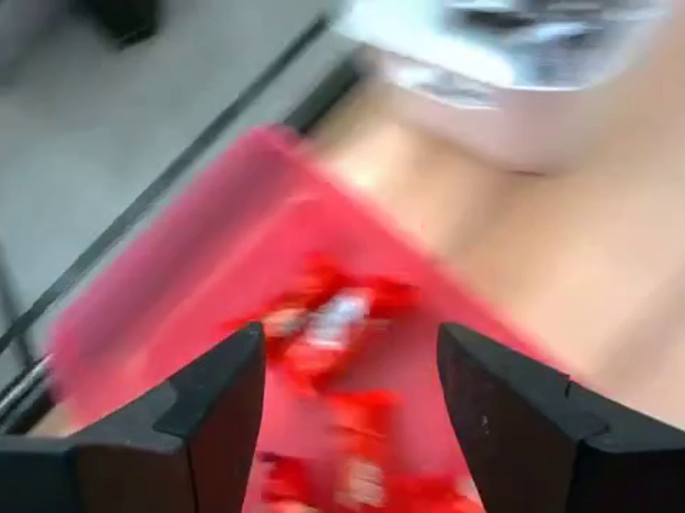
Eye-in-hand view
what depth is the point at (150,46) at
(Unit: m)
1.967 m.
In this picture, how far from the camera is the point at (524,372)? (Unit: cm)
8.0 cm.
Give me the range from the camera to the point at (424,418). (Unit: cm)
23.6 cm.
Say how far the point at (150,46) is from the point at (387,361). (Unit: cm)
215.5 cm.
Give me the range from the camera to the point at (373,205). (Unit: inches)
11.7 in.
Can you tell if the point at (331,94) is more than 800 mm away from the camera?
No.
